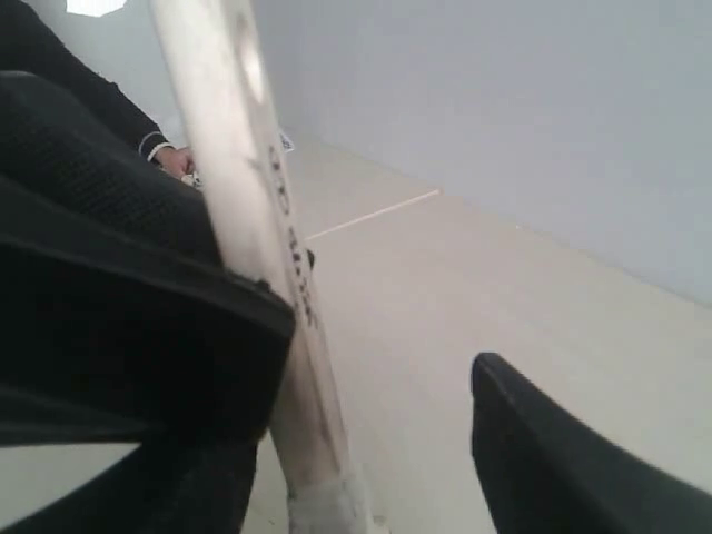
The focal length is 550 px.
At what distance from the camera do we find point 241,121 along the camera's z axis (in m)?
0.076

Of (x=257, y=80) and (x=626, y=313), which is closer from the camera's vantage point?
(x=257, y=80)

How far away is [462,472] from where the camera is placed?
320 mm

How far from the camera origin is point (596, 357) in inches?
15.03

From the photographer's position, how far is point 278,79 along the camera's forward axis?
139.8 centimetres

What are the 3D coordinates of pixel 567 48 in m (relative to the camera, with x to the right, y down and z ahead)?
(0.171, -0.159, 0.444)

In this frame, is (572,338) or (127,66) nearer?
(572,338)

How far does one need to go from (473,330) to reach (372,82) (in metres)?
0.516

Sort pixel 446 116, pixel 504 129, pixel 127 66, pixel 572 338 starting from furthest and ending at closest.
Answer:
pixel 127 66, pixel 446 116, pixel 504 129, pixel 572 338

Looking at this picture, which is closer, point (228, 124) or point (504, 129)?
point (228, 124)

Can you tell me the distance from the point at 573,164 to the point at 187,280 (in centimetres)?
47.4

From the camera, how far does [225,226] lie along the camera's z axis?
0.263 feet

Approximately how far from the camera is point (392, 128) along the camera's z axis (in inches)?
32.60

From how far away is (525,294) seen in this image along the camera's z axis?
0.472 meters

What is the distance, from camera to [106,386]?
68 mm

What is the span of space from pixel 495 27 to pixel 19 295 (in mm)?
537

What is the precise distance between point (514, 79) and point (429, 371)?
29.0 centimetres

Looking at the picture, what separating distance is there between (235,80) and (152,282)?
0.029 meters

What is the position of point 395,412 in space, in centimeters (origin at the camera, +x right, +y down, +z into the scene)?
(2.8, 11.5, 37.9)

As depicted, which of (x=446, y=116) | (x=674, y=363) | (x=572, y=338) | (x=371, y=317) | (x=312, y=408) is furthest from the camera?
(x=446, y=116)

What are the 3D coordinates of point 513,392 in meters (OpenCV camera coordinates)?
(0.028, 0.026, 0.097)

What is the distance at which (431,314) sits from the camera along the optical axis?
1.572ft
